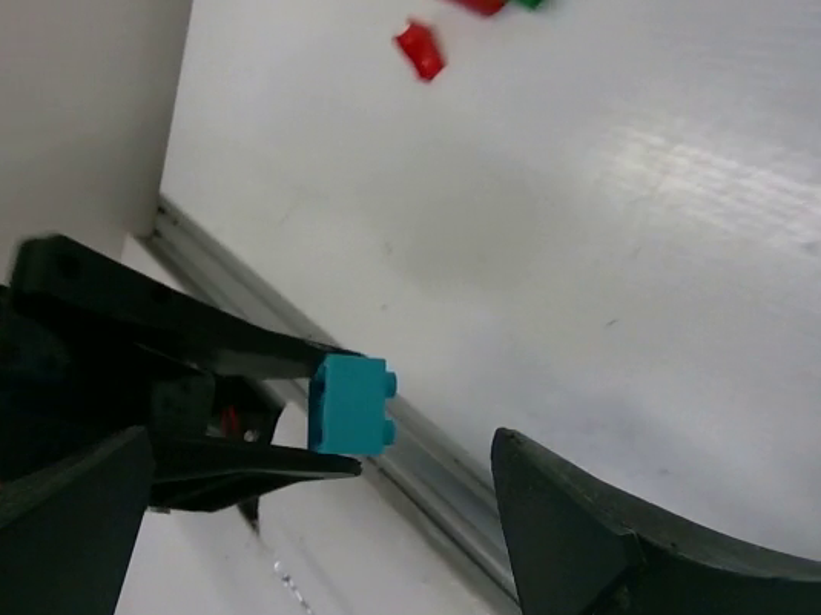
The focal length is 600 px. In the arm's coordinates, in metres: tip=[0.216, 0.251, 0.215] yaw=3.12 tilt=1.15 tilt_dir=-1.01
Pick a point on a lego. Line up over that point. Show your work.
Lego: at (352, 387)
Spot straight below the gripper: (670, 405)
Gap right in the image ≈ -0.037 m
Gap up in the image ≈ 0.011 m
Image right, in the arm's axes = (cos(yaw), sin(yaw)) = (cos(3.12), sin(3.12)) = (-1.000, 0.022)
Image up, in the arm's axes = (-sin(yaw), cos(yaw)) = (-0.022, -1.000)
Move = gap right · image right + gap up · image up = -0.037 · (-1.000, 0.022) + 0.011 · (-0.022, -1.000) = (0.037, -0.012) m
New position = tip + move = (0.216, 0.251) + (0.037, -0.012) = (0.253, 0.239) m
Length of the move = √(0.037² + (-0.012)²) = 0.039 m
Lined up before moving (within 0.02 m)? 0.039 ≥ 0.02, so no
